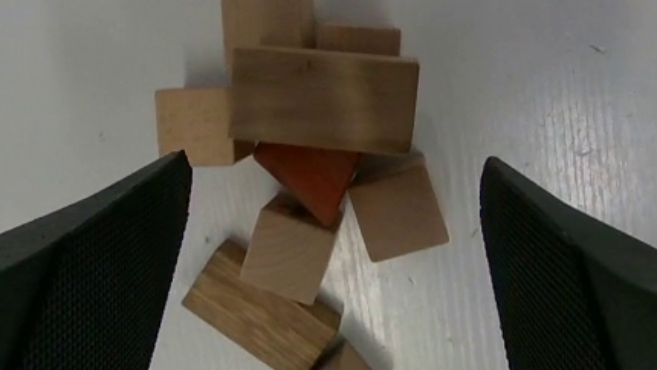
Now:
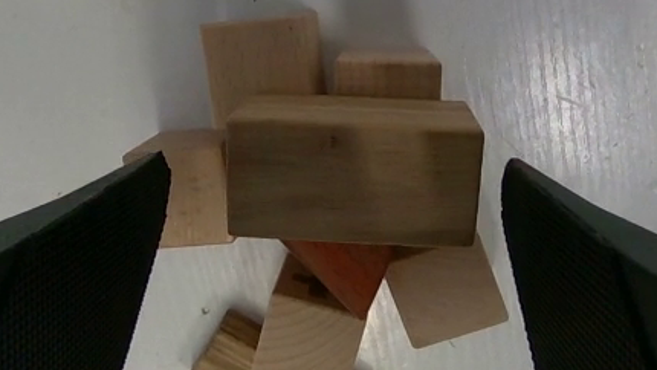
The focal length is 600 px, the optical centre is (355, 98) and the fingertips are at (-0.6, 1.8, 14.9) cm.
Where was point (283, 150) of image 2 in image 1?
[272, 71]
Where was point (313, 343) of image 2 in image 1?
[291, 252]
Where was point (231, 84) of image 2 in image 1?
[241, 38]
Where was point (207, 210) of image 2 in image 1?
[214, 134]
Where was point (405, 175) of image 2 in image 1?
[361, 94]
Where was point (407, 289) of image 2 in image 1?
[368, 212]
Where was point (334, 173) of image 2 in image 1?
[308, 90]
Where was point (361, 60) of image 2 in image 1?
[340, 25]
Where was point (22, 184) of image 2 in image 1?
[76, 121]
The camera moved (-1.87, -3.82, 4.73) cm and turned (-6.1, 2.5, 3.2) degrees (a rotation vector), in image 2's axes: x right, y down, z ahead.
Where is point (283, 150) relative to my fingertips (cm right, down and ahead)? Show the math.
Match in image 1: (272, 71)
Lens distortion: small
With the camera's turn undone = (272, 71) rotated by (6.1, -2.5, -3.2) degrees = (241, 12)
Shift in y = 12 − 150 = -138 px
Pixels from centre = 12 − 98 = -86 px
Depth = (focal length × move down − pixels from centre × move ahead) ÷ shift = (600 × (-3.82) − (-86) × 4.73) ÷ (-138) = (-2292 − (-406.78)) ÷ (-138) = -1885.22 ÷ (-138) = 13.7 cm
Right of the camera = (x − centre x) × depth ÷ focal length = (283 − 355) × 13.7 ÷ 600 = -1.6 cm
Down from the camera = (y − centre y) × depth ÷ focal length = (150 − 98) × 13.7 ÷ 600 = 1.2 cm
Offset = (right, down, depth) − fingertips = (-1.6, 1.2, 13.7) − (-0.6, 1.8, 14.9) = (-1.0, -0.6, -1.2) cm
Between the fingers? maybe
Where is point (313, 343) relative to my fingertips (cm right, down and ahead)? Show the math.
Match in image 1: (291, 252)
Lens distortion: small
With the camera's turn undone = (291, 252) rotated by (6.1, -2.5, -3.2) degrees = (273, 190)
Shift in y = 190 − 343 = -153 px
Pixels from centre = 190 − 98 = 92 px
Depth = (focal length × move down − pixels from centre × move ahead) ÷ shift = (600 × (-3.82) − 92 × 4.73) ÷ (-153) = (-2292 − 435.16) ÷ (-153) = -2727.16 ÷ (-153) = 17.8 cm
Right of the camera = (x − centre x) × depth ÷ focal length = (313 − 355) × 17.8 ÷ 600 = -1.2 cm
Down from the camera = (y − centre y) × depth ÷ focal length = (343 − 98) × 17.8 ÷ 600 = 7.3 cm
Offset = (right, down, depth) − fingertips = (-1.2, 7.3, 17.8) − (-0.6, 1.8, 14.9) = (-0.6, 5.5, 2.9) cm
Between the fingers? no
